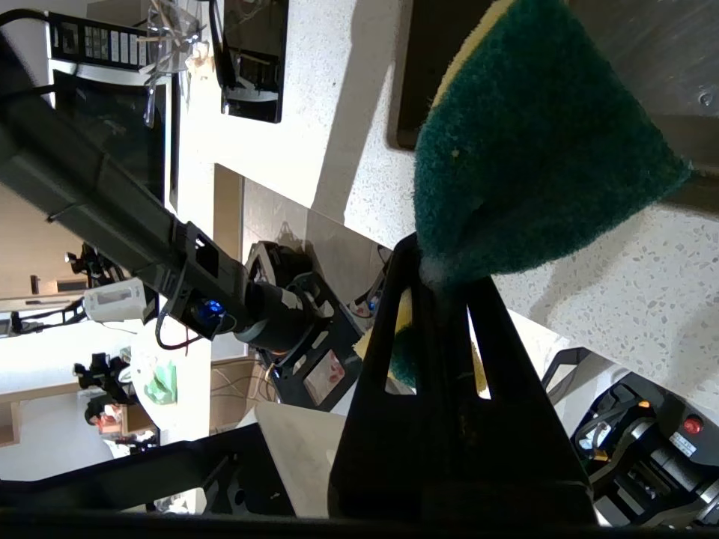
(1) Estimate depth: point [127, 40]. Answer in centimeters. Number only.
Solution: 117.6
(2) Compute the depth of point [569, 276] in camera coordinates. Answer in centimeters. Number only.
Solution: 31.5
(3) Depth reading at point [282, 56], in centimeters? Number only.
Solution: 73.7
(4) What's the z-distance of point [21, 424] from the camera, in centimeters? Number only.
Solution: 452.9
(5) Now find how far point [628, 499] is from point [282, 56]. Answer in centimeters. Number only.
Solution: 99.0
